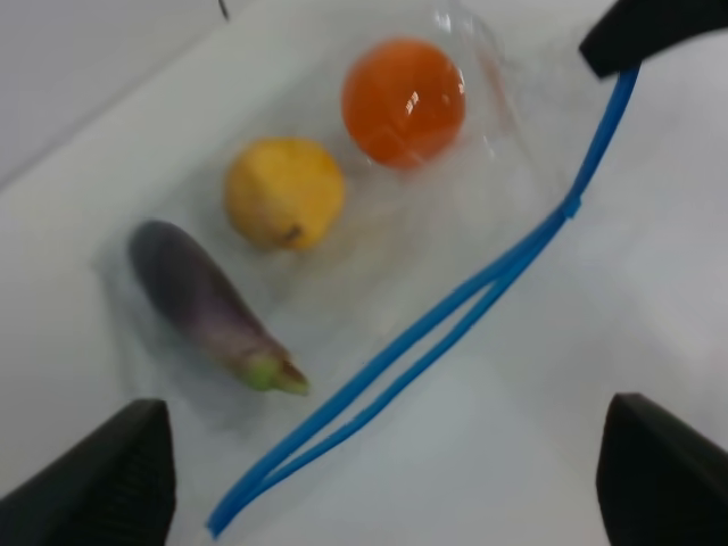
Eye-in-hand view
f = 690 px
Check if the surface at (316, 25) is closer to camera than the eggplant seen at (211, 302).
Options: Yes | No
No
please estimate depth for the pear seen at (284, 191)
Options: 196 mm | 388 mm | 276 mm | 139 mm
388 mm
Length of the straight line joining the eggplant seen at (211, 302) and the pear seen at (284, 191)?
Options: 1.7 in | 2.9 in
2.9 in
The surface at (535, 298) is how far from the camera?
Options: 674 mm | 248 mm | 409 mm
409 mm
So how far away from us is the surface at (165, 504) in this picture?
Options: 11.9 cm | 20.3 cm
11.9 cm
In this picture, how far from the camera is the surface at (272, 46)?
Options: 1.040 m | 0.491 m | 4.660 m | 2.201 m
0.491 m
